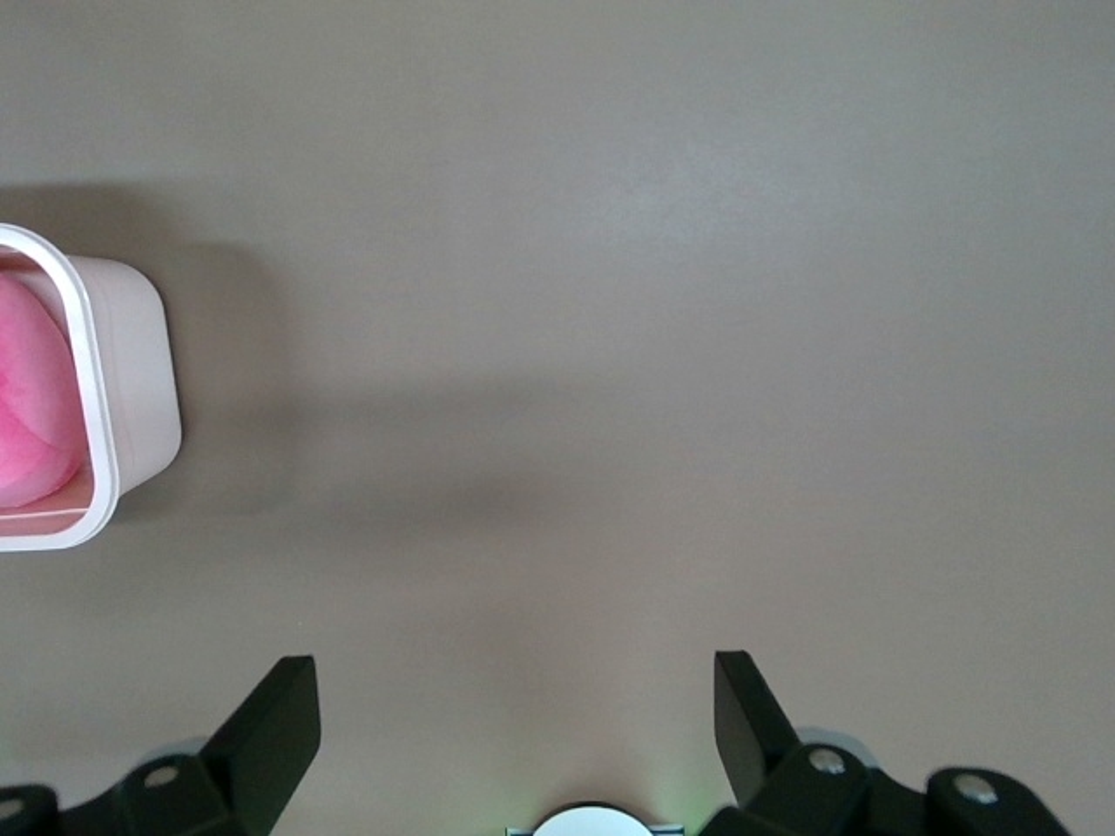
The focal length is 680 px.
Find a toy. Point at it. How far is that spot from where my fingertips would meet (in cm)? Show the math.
Where the fingertips would meet: pixel (517, 666), depth ~ 16.4 cm
Toy: pixel (33, 408), depth ~ 51.1 cm
Forward = object depth - fingertip depth = 51.1 - 16.4 = 34.7 cm
Right of the fingertips ~ -39.3 cm
Down from the fingertips ~ -6.9 cm
Distance = sqrt(forward**2 + right**2 + down**2) = sqrt(34.7**2 + (-39.3)**2 + (-6.9)**2) = 52.9 cm
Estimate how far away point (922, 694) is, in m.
0.648
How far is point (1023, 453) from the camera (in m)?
0.597
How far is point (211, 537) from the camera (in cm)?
64.2
